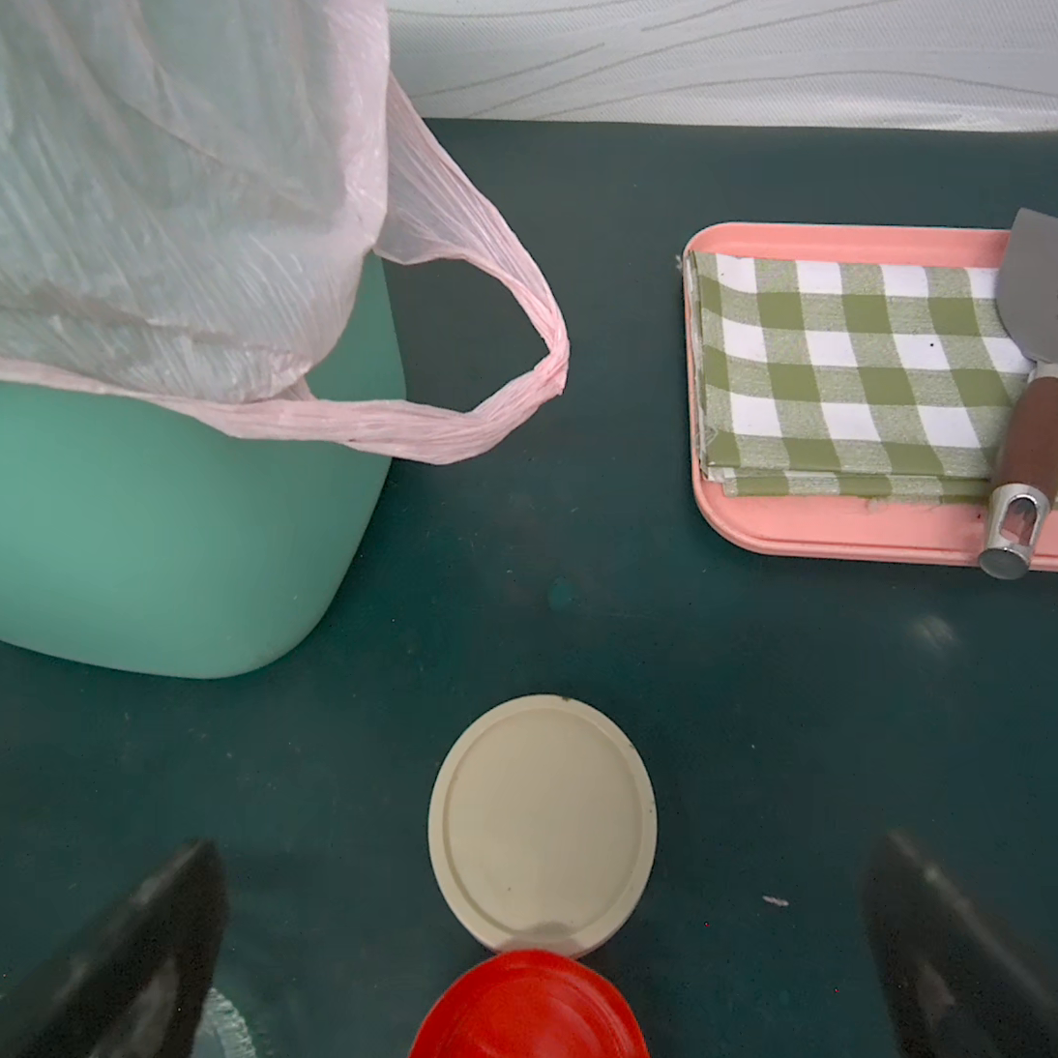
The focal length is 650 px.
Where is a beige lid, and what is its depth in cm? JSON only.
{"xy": [543, 806], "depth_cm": 23.2}
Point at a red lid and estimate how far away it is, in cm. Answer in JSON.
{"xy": [530, 1032], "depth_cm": 19.4}
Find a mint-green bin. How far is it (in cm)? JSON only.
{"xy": [111, 536], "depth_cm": 19.1}
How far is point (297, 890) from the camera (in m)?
0.23
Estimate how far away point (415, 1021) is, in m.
0.21
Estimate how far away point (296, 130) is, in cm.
16.5
